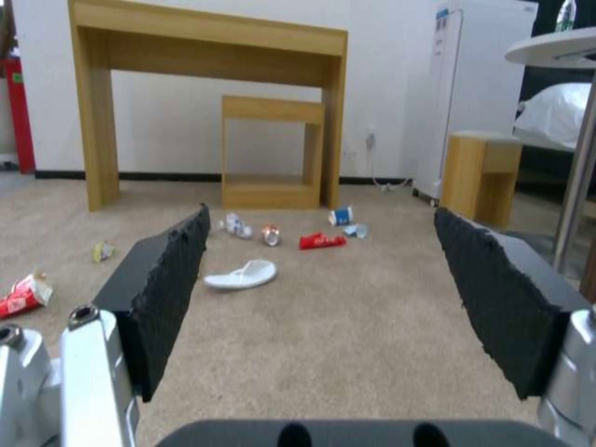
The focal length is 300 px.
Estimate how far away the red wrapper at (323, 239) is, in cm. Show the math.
Actual size ≈ 20.9 cm
Edges: (300, 242), (344, 237)
Size in the image = √((344 - 300)² + (242 - 237)²) = 44 px
Distance from the camera = focal length · actual size / size in the image = 300 · 20.9 / 44 = 142.5 cm
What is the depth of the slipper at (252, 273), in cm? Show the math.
Actual size ≈ 22.8 cm
Edges: (214, 287), (275, 265)
Size in the image = √((275 - 214)² + (287 - 265)²) = 65 px
Distance from the camera = focal length · actual size / size in the image = 300 · 22.8 / 65 = 105.2 cm
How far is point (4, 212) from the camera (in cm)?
142.8
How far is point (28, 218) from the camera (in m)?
1.390
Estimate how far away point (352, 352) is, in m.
0.779
